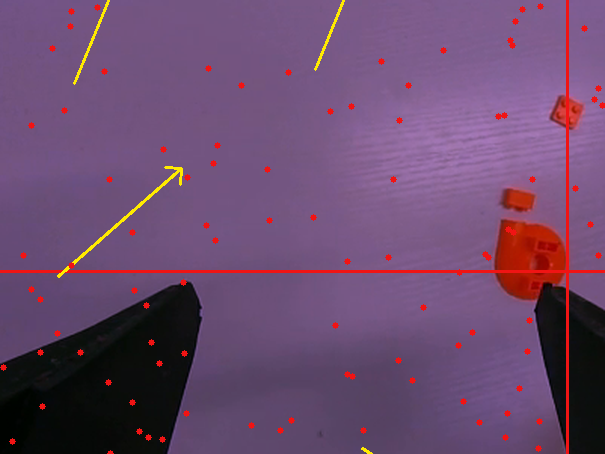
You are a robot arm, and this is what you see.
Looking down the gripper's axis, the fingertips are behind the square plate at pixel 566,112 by 20.4 centimetres.
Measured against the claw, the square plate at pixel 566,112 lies right.
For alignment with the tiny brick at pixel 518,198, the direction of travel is right.
